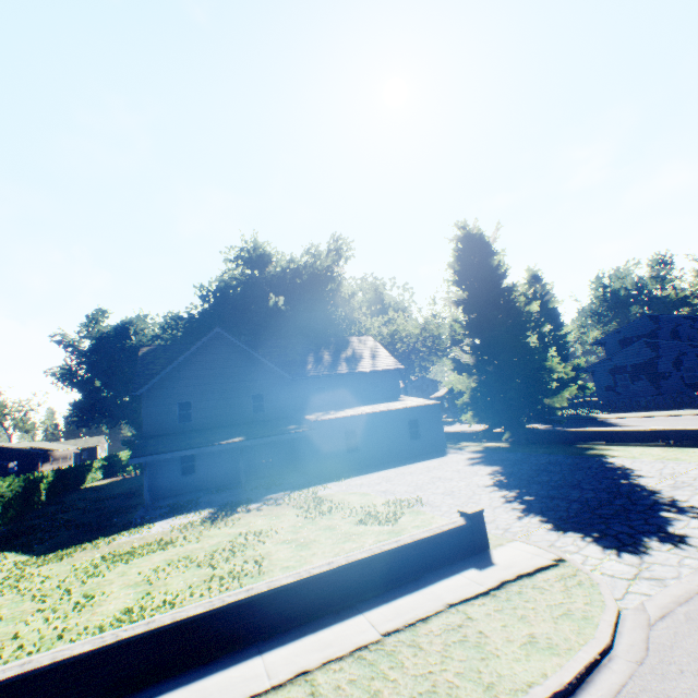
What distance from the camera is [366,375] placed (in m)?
30.4

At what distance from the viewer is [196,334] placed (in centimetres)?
3978

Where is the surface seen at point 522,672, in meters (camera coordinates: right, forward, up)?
(2.21, 4.43, -4.10)

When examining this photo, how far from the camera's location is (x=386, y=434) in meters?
24.4

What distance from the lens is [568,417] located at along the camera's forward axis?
115 ft

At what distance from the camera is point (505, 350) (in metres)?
23.4

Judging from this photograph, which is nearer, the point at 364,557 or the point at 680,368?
the point at 364,557

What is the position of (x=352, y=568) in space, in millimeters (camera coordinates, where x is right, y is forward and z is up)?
(75, 6871, -4327)

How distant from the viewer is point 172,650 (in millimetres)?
5516

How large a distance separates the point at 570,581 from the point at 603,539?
2298 mm

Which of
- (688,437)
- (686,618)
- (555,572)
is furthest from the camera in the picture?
(688,437)

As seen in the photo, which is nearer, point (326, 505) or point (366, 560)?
point (366, 560)

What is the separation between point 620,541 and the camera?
7594 millimetres

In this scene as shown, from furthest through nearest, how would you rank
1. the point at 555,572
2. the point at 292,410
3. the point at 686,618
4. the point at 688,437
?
the point at 292,410, the point at 688,437, the point at 555,572, the point at 686,618

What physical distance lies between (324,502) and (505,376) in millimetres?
14840

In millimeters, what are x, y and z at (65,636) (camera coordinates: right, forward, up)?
(-5762, 7105, -5851)

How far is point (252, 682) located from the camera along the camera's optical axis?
4.95m

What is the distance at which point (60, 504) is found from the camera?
2570cm

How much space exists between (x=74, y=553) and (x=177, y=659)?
10725 millimetres

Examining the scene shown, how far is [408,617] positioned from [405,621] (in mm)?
104

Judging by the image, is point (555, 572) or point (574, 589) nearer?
point (574, 589)

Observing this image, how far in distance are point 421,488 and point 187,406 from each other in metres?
17.5

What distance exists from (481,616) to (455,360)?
220ft
